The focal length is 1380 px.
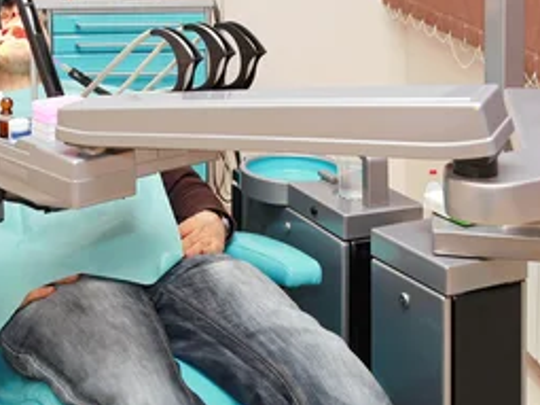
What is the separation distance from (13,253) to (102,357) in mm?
307

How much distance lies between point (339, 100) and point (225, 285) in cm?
83

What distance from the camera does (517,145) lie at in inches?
62.6

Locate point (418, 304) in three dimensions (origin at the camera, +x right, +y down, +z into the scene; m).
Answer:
(0.23, 0.16, 2.21)

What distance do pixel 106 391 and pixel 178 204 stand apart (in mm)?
665

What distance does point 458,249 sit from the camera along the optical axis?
1.88 meters

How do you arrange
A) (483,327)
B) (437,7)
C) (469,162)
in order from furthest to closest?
(437,7)
(483,327)
(469,162)

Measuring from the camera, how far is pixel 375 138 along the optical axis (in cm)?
152

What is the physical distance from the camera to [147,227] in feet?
7.85

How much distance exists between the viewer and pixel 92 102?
5.80 feet

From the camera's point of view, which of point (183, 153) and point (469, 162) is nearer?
point (469, 162)

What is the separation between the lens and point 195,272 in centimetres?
238

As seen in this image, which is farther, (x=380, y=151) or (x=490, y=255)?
(x=490, y=255)

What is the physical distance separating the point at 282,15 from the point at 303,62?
181 millimetres

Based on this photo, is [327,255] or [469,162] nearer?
[469,162]

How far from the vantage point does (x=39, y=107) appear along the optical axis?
194 cm

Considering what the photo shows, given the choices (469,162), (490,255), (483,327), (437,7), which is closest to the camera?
(469,162)

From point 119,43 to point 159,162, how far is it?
246cm

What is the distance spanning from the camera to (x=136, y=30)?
169 inches

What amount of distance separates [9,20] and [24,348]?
0.74 metres

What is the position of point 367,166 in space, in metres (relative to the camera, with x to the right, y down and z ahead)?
(0.17, -0.06, 2.45)

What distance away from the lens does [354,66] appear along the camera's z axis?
196 inches

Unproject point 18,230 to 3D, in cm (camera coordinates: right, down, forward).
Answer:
(-43, 5, 232)
